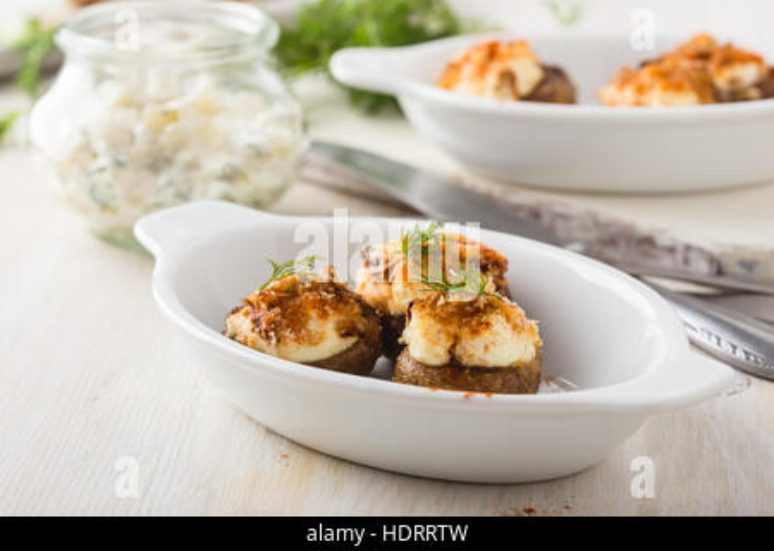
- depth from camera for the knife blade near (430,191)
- 61.1 centimetres
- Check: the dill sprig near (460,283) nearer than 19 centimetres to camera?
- no
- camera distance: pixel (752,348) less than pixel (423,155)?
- yes
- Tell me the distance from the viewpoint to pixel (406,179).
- 62.3 centimetres
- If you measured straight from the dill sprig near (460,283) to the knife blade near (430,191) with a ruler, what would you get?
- 18.3 centimetres
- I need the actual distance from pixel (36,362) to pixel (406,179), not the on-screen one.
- 18.1 centimetres
